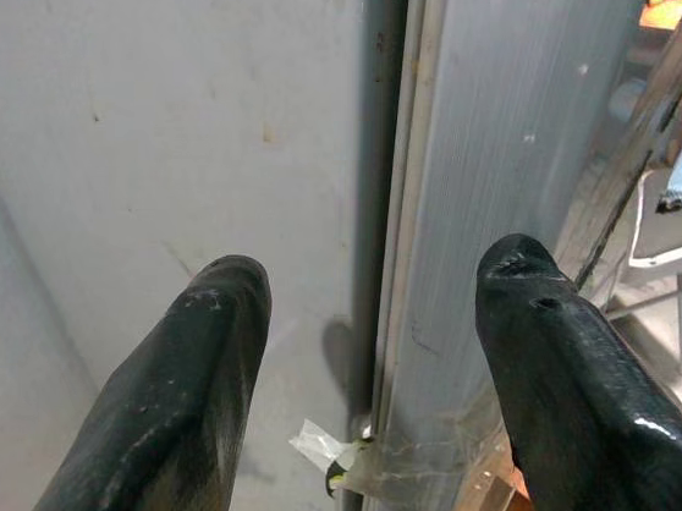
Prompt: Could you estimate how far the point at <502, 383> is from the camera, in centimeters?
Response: Roughly 8.7 centimeters.

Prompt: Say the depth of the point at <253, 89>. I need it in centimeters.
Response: Roughly 13.5 centimeters.

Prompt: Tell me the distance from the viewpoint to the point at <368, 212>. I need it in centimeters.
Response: Roughly 13.0 centimeters.

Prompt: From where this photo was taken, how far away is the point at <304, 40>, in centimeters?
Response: Roughly 11.4 centimeters.

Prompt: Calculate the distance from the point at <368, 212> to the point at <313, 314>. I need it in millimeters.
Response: Roughly 55 millimeters.

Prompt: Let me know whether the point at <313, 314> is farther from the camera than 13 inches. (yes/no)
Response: No.

